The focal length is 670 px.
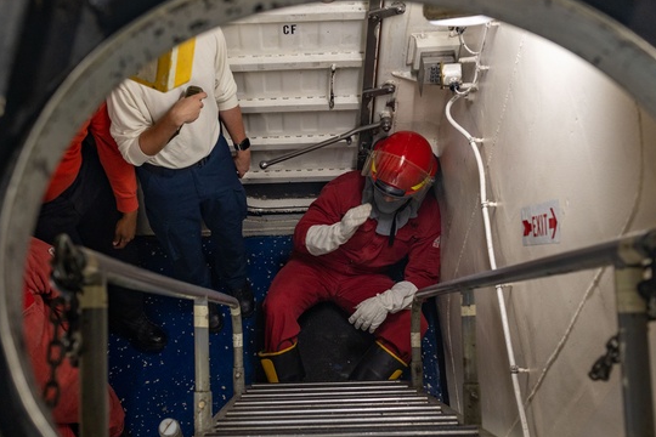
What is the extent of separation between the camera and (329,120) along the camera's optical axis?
5134 millimetres

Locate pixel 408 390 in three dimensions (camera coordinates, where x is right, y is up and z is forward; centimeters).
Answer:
(48, -104, 412)

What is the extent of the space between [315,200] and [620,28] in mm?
3769

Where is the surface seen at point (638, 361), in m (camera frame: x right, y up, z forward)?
(0.75, -0.35, 1.71)

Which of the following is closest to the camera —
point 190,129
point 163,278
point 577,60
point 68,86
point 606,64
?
point 68,86

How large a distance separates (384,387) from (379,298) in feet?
2.68

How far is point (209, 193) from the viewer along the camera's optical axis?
438cm

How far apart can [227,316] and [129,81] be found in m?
2.08

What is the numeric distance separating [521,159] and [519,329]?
0.88 meters

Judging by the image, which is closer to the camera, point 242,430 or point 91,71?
point 91,71

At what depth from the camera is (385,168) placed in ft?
15.4

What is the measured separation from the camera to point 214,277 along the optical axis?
5.25 m

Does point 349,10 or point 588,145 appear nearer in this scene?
point 588,145

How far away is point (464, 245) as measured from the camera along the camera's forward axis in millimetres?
4632

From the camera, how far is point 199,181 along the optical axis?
4.30 metres

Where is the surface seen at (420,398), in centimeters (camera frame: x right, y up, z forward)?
(50, -99, 375)

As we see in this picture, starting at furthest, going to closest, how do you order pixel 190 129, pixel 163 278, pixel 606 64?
1. pixel 190 129
2. pixel 163 278
3. pixel 606 64

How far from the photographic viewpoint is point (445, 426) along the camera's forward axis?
307 centimetres

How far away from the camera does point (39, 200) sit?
1.50 metres

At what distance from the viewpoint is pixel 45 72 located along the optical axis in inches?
58.3

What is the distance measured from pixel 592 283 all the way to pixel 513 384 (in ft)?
3.76

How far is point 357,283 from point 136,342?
1.70 m

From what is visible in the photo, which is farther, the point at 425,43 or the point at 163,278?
the point at 425,43
